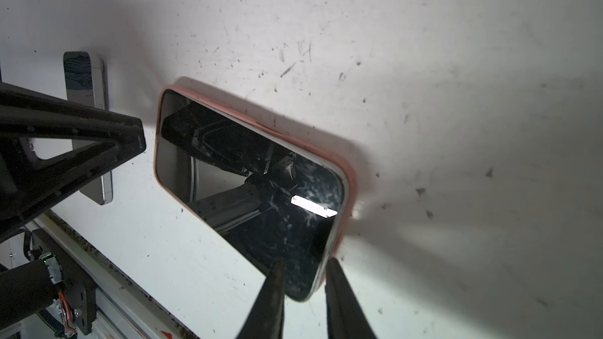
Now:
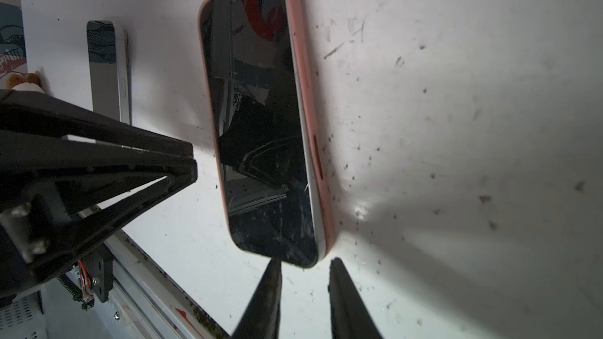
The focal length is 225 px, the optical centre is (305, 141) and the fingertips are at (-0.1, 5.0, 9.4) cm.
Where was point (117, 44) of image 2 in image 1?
[93, 72]
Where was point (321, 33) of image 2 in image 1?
[276, 55]
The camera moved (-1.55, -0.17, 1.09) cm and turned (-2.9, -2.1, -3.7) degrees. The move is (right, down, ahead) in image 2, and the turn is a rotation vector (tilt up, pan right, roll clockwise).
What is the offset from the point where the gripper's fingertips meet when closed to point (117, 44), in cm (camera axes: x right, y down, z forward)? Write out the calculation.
In image 1: (93, 72)
Lens distortion: small
Without the rotation = (93, 72) rotated by (2.9, 2.1, 3.7) degrees = (110, 49)
Disparity in x = 110 - 117 = -7 px, too small to triangulate
Depth ~ 19.8 cm
Right of the camera ~ -16.7 cm
Down from the camera ~ -8.0 cm
From the fingertips = (right, down, depth) - fingertips = (-16.7, -8.0, 19.8) - (-0.1, 5.0, 9.4) = (-16.6, -13.0, 10.4) cm
Is that point where the fingertips would close? no
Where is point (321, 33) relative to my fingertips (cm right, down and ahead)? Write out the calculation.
In image 1: (276, 55)
Lens distortion: small
Without the rotation = (276, 55) rotated by (2.9, 2.1, 3.7) degrees = (290, 41)
Disparity in x = 290 - 321 = -31 px
Pixels from centre = 290 - 305 = -15 px
Depth = (focal length * move right - pixels from centre * move ahead) / disparity = (225 * (-1.55) - (-15) * 1.09) / (-31) = (-348.75 - (-16.35)) / (-31) = -332.4 / (-31) = 10.7 cm
Right of the camera ~ 0.8 cm
Down from the camera ~ -4.8 cm
From the fingertips = (right, down, depth) - fingertips = (0.8, -4.8, 10.7) - (-0.1, 5.0, 9.4) = (0.9, -9.8, 1.3) cm
Is that point where the fingertips would close? no
